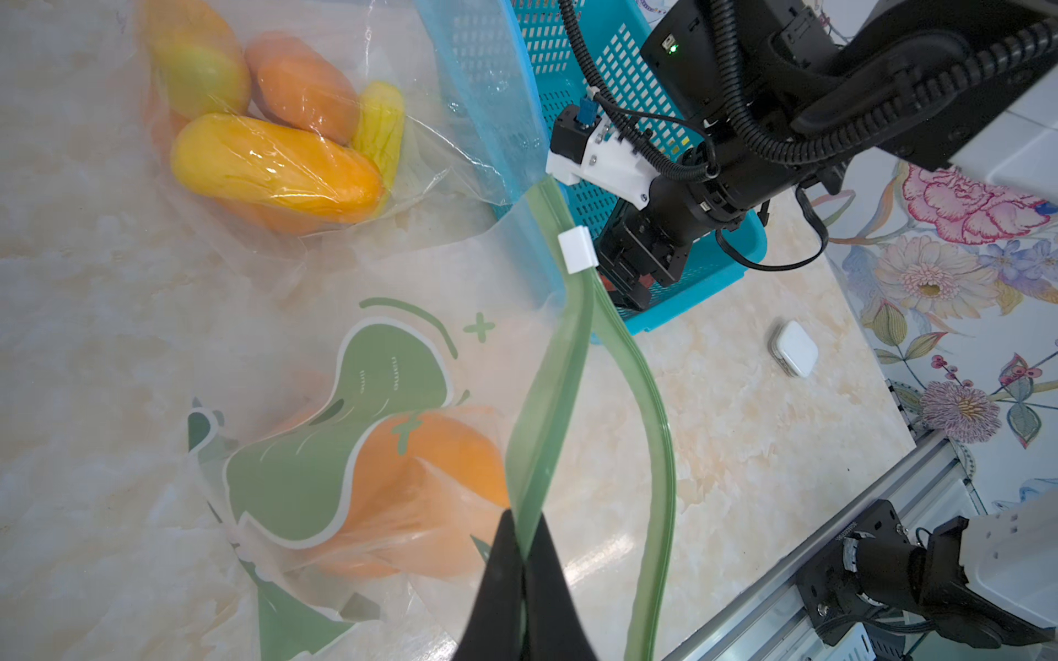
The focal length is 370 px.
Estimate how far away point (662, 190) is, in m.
0.26
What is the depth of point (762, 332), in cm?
50.6
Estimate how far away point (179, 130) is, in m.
0.22
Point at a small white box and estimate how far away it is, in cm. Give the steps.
Position in the image: (795, 350)
Edge pixels: (778, 328), (811, 371)
Size in pixels = √((811 - 778)² + (371 - 328)²) = 54 px
Physical size ≈ 6.8 cm
Depth = focal length · physical size / size in pixels = 370 · 6.8 / 54 = 46.6 cm
